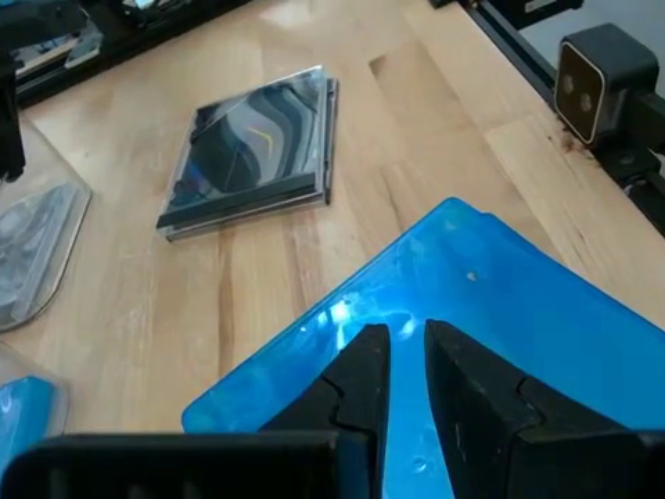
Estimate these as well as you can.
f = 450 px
Depth reading at the spot at (168, 416)? Answer: 23.9 centimeters.
Depth reading at the spot at (590, 103)? Answer: 21.4 centimeters.
Depth reading at the spot at (498, 101)? Answer: 28.8 centimeters.
Depth reading at the spot at (219, 240)? Answer: 30.8 centimeters.
Depth reading at the spot at (427, 117)? Answer: 30.5 centimeters.
Depth reading at the spot at (417, 349)? Answer: 18.4 centimeters.
what depth is the spot at (155, 89) at Answer: 50.2 centimeters.
What's the straight distance from the spot at (168, 416) over to the spot at (498, 101)? Answer: 27.2 centimeters.
